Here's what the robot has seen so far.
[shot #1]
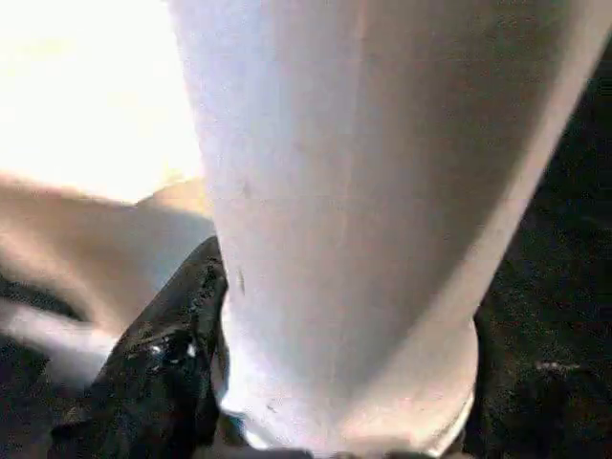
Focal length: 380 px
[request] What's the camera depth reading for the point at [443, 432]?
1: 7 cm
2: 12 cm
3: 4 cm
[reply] 1
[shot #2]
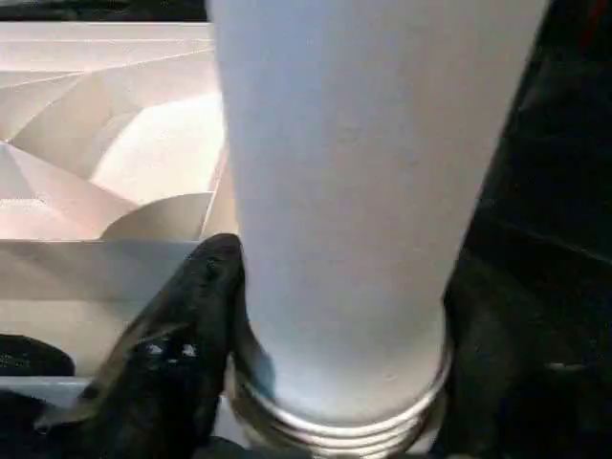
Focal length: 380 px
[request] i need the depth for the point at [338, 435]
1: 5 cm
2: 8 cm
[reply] 2
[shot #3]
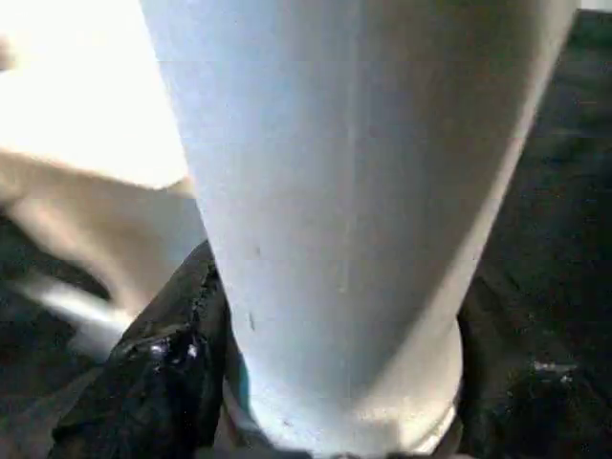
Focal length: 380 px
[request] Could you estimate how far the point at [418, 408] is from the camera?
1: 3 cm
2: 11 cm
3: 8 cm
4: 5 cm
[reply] 3
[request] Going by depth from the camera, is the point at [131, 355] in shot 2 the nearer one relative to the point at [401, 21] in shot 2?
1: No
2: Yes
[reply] 1
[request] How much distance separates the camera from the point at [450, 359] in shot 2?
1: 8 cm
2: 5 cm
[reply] 1
